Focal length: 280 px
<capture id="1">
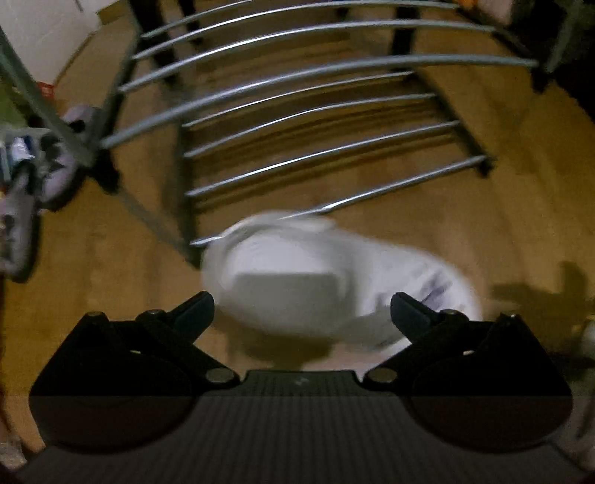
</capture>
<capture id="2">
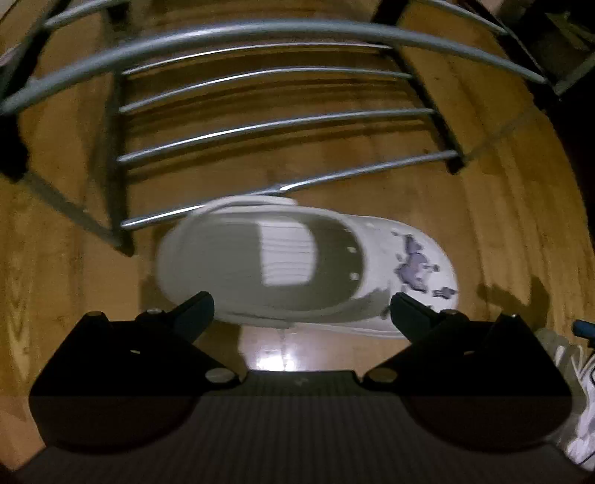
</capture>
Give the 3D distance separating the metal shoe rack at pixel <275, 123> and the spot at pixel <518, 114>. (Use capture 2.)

62.6 centimetres

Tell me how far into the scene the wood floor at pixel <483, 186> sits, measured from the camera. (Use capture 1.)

33.8 centimetres

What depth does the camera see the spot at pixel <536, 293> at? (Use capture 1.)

26.5 centimetres

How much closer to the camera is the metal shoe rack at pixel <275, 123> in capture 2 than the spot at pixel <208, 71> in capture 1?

22.1 centimetres

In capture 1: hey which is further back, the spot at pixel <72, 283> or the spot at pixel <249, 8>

the spot at pixel <249, 8>

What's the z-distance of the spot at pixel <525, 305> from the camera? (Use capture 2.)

31.8 centimetres

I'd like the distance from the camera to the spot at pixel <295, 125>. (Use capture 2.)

30.5 centimetres

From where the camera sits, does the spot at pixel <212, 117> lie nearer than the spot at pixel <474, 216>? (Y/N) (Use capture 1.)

N

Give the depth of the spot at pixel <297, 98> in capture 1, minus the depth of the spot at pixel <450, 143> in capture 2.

8.8 centimetres

